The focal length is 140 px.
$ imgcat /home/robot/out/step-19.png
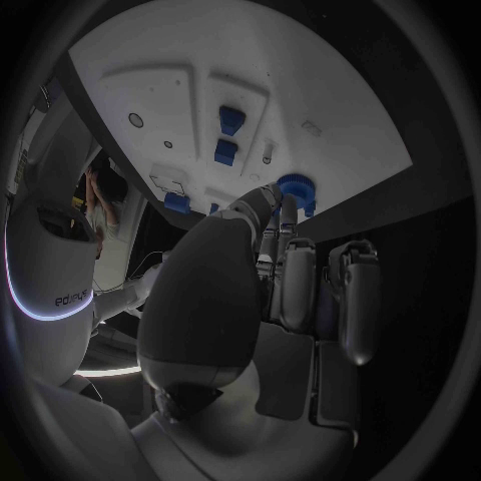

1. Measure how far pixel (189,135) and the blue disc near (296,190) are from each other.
151 mm
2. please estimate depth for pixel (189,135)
138 mm
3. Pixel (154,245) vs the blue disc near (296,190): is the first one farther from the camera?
yes
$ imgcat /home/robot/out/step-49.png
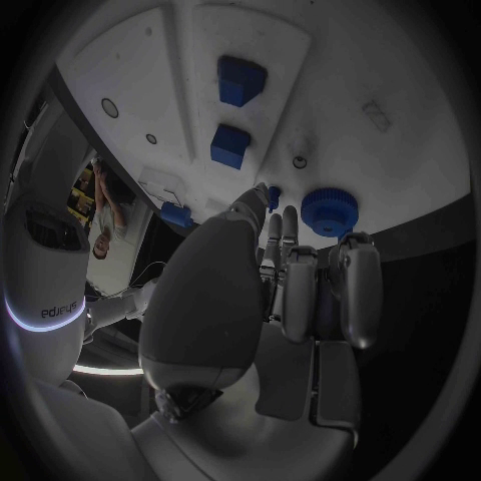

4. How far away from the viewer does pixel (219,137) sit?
78 mm
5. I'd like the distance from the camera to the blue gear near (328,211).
115 mm
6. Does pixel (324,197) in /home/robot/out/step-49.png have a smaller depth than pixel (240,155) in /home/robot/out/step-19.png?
yes
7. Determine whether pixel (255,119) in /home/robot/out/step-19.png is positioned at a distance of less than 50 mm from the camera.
no
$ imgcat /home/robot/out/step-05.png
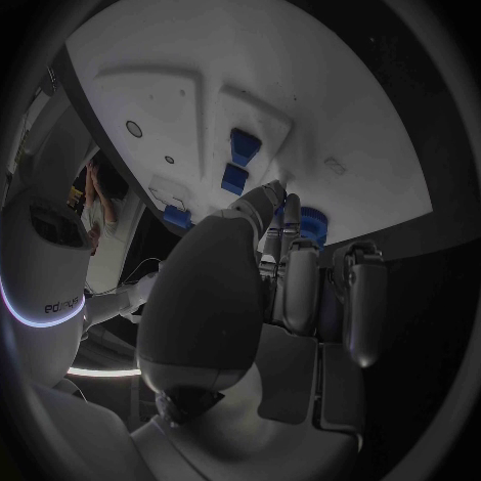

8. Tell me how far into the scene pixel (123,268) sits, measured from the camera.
1289 mm
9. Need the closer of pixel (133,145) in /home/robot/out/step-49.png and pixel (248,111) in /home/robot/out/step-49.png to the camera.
pixel (248,111) in /home/robot/out/step-49.png
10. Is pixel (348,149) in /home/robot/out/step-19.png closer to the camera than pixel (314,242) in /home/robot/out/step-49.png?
yes
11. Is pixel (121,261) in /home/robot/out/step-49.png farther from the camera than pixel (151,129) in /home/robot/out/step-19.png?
yes
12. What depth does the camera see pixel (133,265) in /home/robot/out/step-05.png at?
1336 mm
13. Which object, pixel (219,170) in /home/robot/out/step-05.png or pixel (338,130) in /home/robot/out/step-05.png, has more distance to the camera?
pixel (219,170) in /home/robot/out/step-05.png
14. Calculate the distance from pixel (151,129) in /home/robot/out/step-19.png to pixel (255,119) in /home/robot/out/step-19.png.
132 mm
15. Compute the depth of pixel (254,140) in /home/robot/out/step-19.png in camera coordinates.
141 mm
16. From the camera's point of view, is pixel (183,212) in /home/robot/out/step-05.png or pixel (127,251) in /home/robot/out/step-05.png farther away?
pixel (127,251) in /home/robot/out/step-05.png
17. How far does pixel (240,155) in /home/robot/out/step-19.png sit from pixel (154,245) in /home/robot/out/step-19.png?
1643 mm
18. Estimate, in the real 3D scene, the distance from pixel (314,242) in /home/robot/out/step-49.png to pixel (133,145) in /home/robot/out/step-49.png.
289 mm
